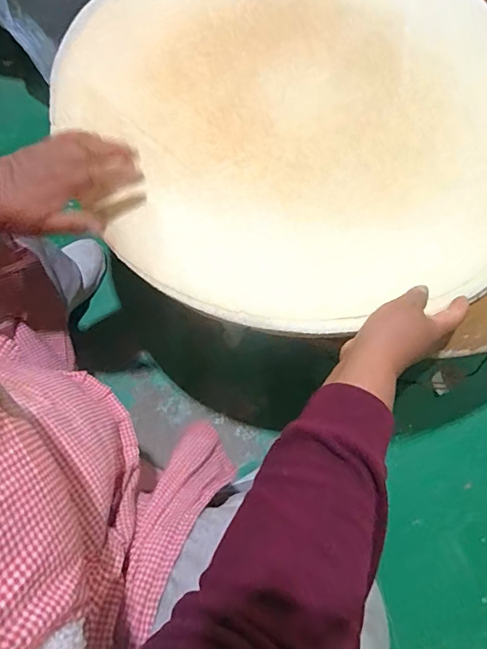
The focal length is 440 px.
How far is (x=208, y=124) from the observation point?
1.667ft

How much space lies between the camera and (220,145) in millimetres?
502

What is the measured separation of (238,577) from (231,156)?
0.411 m

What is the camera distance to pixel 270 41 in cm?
54.1

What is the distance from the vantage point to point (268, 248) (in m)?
0.468

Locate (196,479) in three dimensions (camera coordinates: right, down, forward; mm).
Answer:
(-47, 153, 467)

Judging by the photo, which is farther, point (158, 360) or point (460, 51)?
point (158, 360)

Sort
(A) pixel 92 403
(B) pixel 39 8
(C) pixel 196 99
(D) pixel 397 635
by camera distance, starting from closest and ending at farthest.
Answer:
(A) pixel 92 403 < (C) pixel 196 99 < (D) pixel 397 635 < (B) pixel 39 8

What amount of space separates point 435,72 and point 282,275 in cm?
35.9

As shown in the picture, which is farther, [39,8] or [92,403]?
[39,8]

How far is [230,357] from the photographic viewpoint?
2.549 ft

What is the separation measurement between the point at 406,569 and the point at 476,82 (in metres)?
0.720

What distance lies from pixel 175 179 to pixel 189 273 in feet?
0.397

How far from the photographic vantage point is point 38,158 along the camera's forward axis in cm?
42.2

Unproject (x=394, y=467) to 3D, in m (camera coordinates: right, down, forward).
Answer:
(0.255, 0.237, 0.766)

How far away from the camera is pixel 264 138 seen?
50.0 cm

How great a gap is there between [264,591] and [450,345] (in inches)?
12.38

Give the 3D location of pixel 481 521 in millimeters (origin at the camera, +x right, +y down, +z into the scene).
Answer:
(393, 320, 754)

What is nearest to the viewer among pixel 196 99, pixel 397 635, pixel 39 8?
pixel 196 99

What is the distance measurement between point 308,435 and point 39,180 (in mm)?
339

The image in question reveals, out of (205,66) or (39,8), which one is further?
(39,8)

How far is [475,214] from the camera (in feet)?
1.568

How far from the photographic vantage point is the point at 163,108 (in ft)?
1.672
